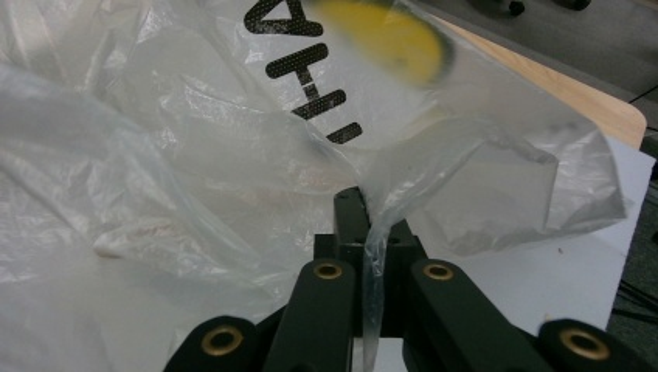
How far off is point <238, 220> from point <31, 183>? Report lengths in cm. 13.2 centimeters or so.
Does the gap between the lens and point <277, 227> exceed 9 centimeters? Yes
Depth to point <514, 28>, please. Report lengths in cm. 145.6 centimeters.
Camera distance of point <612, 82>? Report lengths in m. 1.296 meters from the camera.
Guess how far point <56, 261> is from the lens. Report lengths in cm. I'd say 21.3 centimeters.
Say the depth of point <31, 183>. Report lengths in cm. Depth: 21.1 centimeters.
